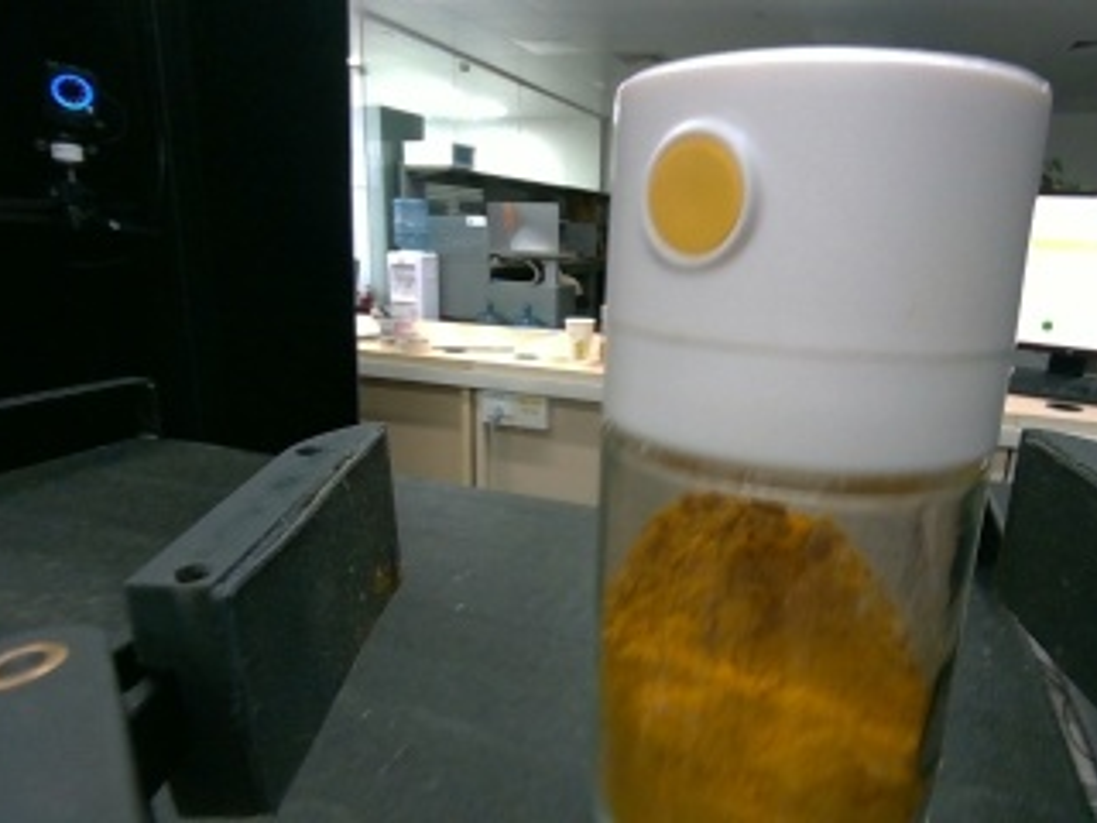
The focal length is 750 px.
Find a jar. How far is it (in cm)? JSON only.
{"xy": [827, 310], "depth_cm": 7.8}
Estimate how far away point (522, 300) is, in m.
5.088
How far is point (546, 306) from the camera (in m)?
5.079
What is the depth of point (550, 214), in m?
5.028
